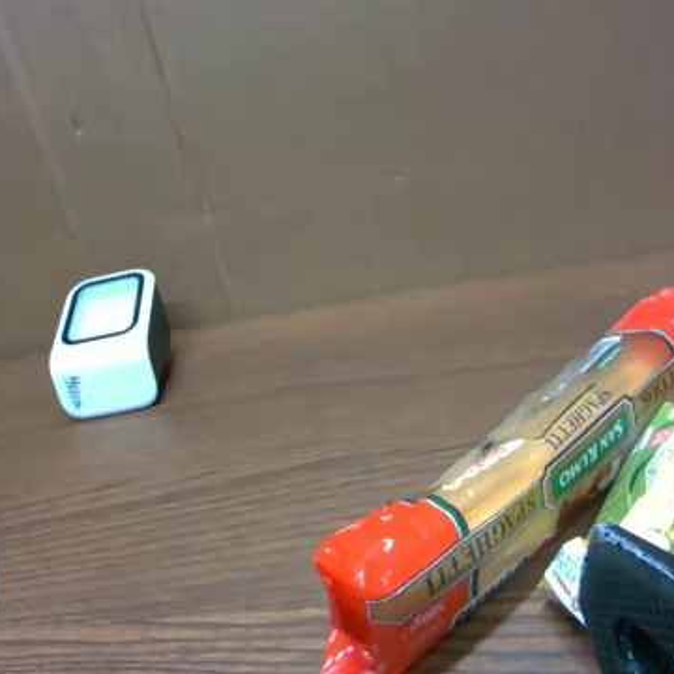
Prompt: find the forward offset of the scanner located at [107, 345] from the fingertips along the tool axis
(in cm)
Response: 38.9

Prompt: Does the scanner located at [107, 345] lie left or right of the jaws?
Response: left

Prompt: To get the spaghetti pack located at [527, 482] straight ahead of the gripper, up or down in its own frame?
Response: down

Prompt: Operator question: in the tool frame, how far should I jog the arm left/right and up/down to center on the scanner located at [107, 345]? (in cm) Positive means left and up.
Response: (15.2, -15.0)

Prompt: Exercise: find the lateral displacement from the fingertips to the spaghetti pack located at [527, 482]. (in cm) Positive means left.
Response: -10.8

